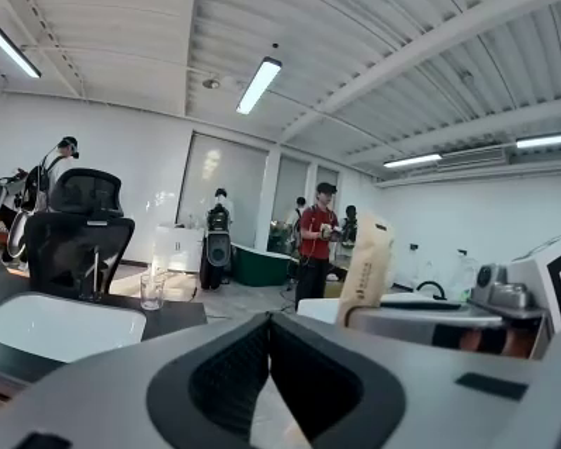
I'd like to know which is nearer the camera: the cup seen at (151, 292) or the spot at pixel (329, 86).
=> the cup seen at (151, 292)
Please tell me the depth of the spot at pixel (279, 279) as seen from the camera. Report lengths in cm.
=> 367 cm
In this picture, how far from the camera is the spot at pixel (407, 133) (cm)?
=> 305 cm
